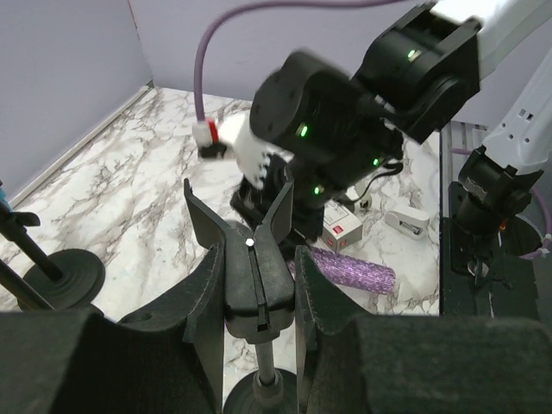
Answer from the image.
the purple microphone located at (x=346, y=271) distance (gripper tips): 326 mm.
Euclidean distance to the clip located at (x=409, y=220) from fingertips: 431 mm.
